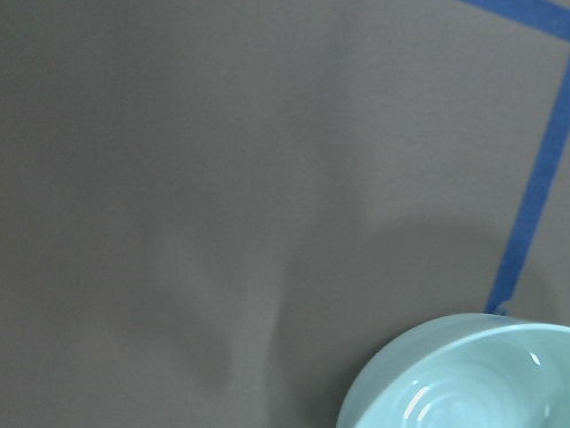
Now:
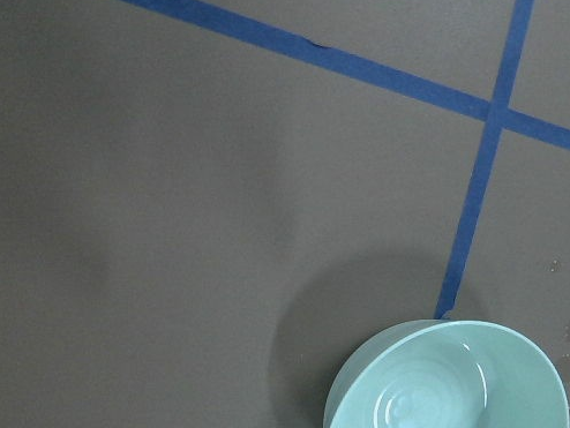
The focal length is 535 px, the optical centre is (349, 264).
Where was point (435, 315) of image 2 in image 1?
[487, 306]
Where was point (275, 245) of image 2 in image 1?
[276, 207]
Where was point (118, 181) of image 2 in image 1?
[59, 114]
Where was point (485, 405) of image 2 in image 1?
[545, 422]
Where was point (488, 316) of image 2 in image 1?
[558, 309]
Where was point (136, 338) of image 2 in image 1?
[91, 325]
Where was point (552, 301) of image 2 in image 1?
out of view
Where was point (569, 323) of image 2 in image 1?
out of view
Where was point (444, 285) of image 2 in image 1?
[502, 267]
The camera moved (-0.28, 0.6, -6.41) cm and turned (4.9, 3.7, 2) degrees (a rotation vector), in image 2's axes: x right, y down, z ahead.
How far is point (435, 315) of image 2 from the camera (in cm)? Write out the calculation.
Match in image 1: (487, 306)
Lens distortion: small
Corrected for the turn = (487, 306) rotated by (-4.9, -3.7, -2) degrees = (454, 347)
Parallax in y = 347 - 315 = 32 px
Pixels from centre = 347 - 264 = 83 px
Depth = (focal length × move down - pixels from centre × move ahead) / parallax = (535 × 0.6 - 83 × (-6.41)) / 32 = (321 - (-532.03)) / 32 = 853.03 / 32 = 26.7 cm
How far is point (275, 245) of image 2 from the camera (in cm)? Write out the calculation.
Match in image 1: (276, 207)
Lens distortion: small
Corrected for the turn = (276, 207) rotated by (-4.9, -3.7, -2) degrees = (240, 256)
Parallax in x = 240 - 275 = -35 px
Pixels from centre = 240 - 349 = -109 px
Depth = (focal length × move right - pixels from centre × move ahead) / parallax = (535 × (-0.28) - (-109) × (-6.41)) / (-35) = (-149.8 - 698.69) / (-35) = -848.49 / (-35) = 24.2 cm
